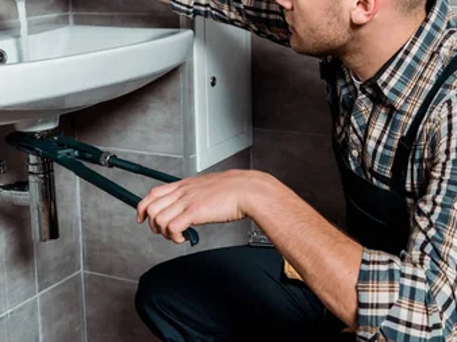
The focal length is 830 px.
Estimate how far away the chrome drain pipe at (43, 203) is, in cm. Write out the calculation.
Opposite edges: (39, 156), (46, 241)
Real size: about 17.2 cm
Size in the image = sqrt((46 - 39)^2 + (241 - 156)^2) = 85 px
Distance = focal length * real size / size in the image = 830 * 17.2 / 85 = 168.0 cm
